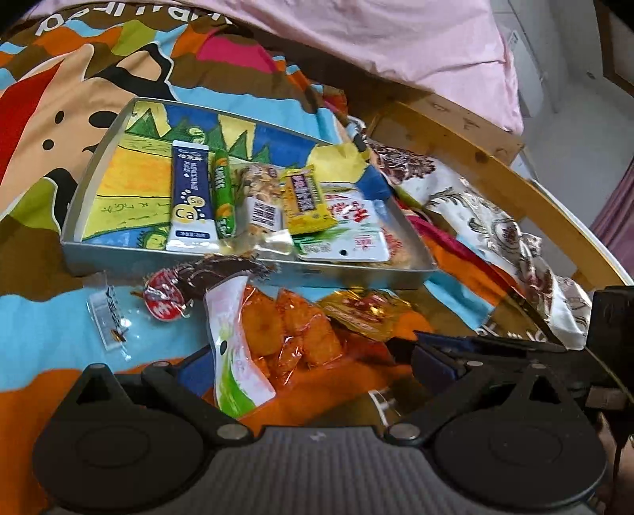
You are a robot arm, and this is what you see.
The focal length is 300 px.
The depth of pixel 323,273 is 9.4 inches.
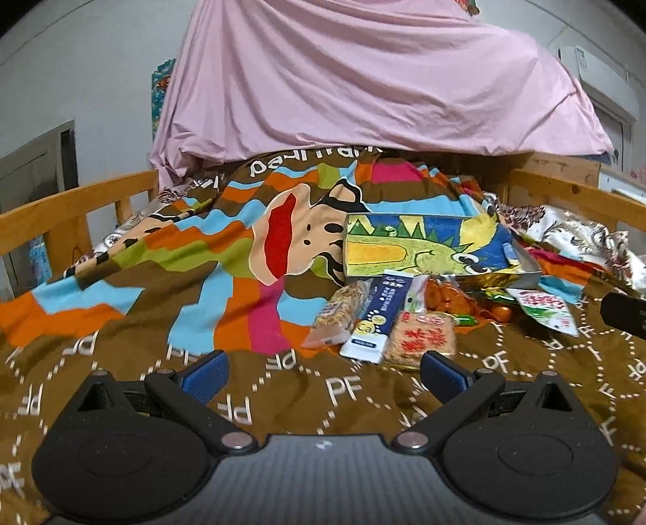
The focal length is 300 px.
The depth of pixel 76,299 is 10.3 inches.
